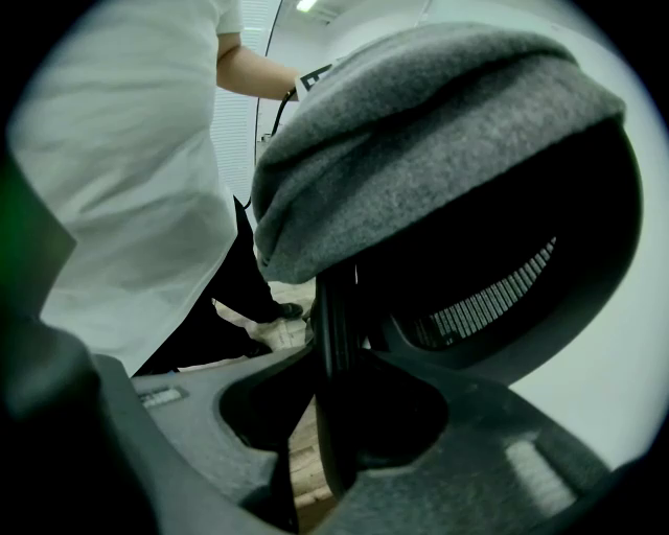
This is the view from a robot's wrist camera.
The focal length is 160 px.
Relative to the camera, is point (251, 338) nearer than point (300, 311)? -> yes
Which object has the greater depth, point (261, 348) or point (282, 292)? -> point (282, 292)
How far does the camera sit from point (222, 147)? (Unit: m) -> roughly 0.818 meters
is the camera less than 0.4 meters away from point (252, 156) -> no
